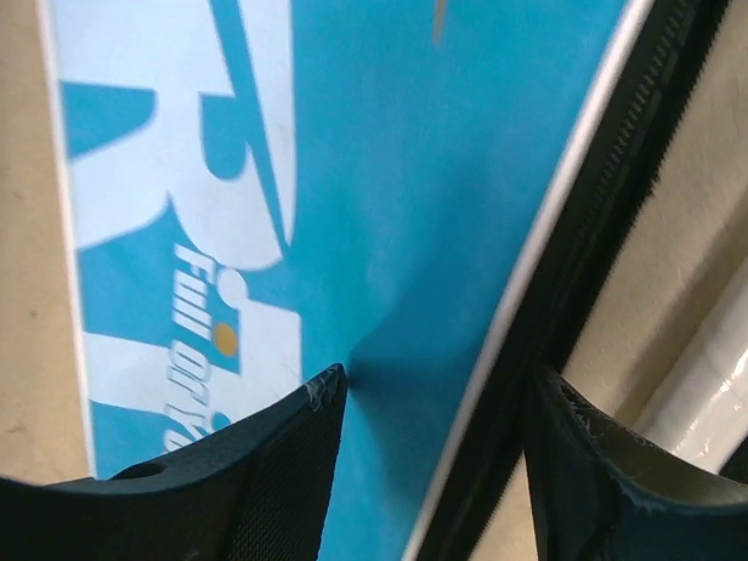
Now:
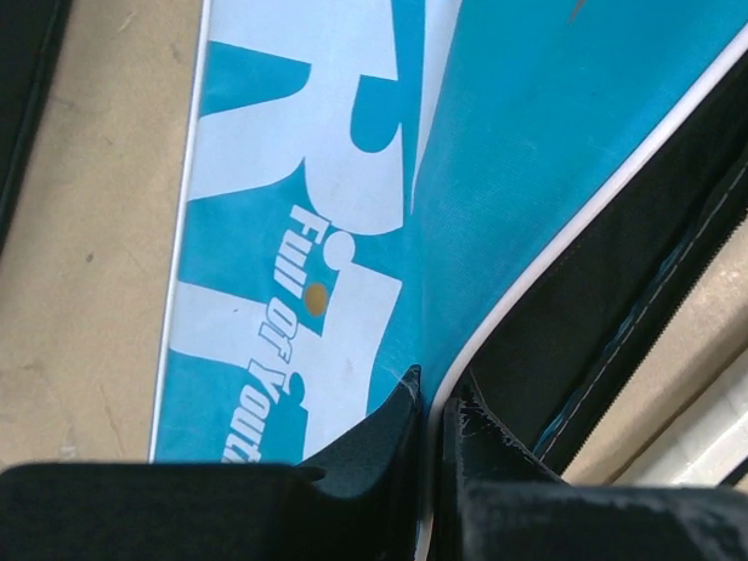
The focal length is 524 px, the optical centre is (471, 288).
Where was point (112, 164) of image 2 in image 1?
[26, 218]
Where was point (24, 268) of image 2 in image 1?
out of view
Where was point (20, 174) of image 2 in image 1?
out of view
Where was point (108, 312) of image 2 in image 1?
[62, 365]
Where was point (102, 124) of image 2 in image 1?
[7, 180]
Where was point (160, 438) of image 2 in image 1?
hidden
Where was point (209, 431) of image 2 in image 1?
hidden
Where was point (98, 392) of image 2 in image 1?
[75, 445]
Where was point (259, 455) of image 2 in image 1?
hidden
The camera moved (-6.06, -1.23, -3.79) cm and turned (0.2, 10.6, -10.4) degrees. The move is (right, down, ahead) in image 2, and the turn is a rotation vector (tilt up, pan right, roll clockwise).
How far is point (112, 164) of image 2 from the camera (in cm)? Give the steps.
Same point in image 1: (26, 218)
Lens distortion: too large to triangulate
Depth ≈ 21.0 cm
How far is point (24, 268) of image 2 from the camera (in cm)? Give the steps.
Same point in image 1: out of view, so can't triangulate
Depth ≈ 22.4 cm
